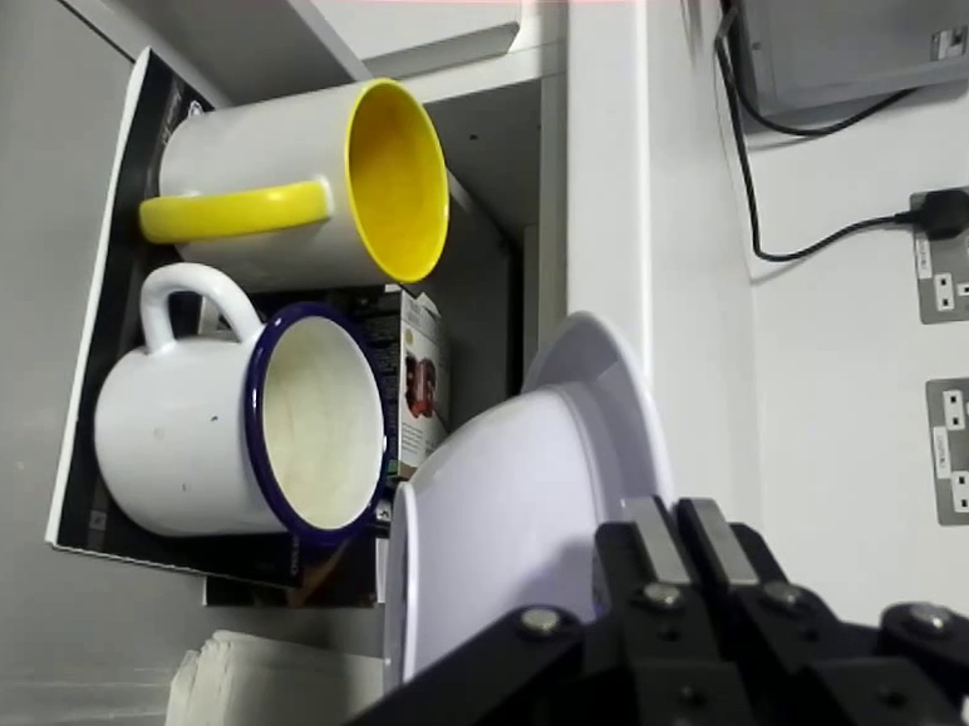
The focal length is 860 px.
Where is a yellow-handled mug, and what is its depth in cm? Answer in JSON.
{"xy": [300, 202], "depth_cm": 31.5}
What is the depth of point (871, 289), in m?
0.89
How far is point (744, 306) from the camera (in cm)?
83.7
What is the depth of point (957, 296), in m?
0.86
